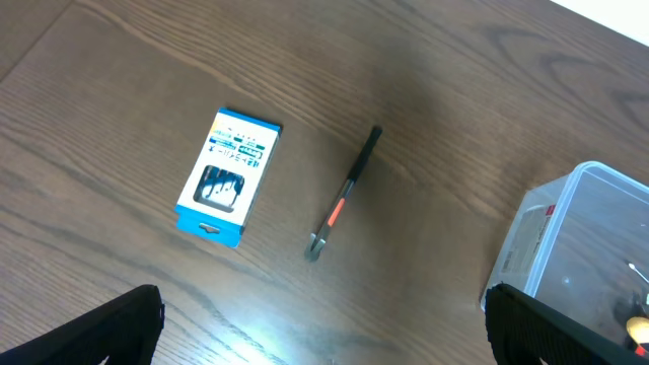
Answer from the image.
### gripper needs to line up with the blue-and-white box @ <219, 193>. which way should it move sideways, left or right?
left

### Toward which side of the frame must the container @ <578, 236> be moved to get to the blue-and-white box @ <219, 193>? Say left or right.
left

